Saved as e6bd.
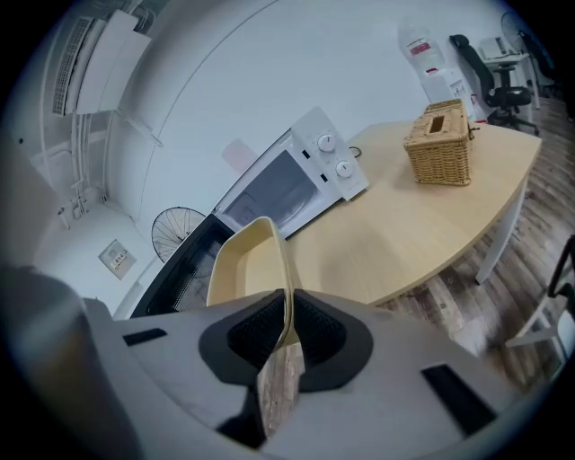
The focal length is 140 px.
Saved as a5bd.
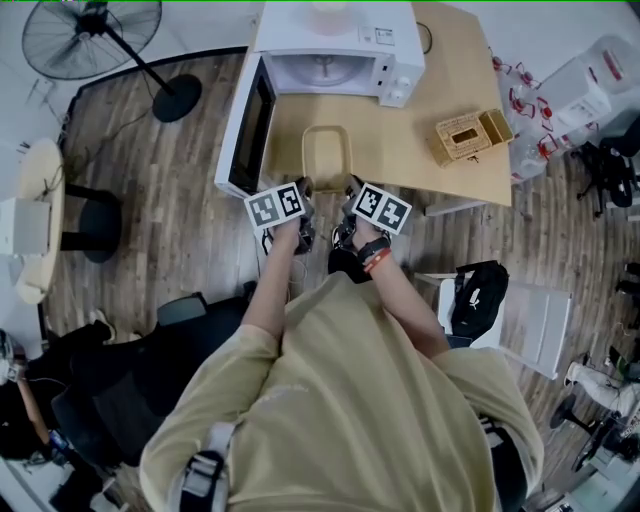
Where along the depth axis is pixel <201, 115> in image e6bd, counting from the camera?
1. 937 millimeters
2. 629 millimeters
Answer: 1.
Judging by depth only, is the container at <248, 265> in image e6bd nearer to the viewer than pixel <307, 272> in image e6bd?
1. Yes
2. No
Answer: 1.
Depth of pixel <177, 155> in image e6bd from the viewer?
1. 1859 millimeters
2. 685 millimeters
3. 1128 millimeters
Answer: 3.
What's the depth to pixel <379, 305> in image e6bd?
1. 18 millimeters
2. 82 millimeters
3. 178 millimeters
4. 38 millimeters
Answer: 3.
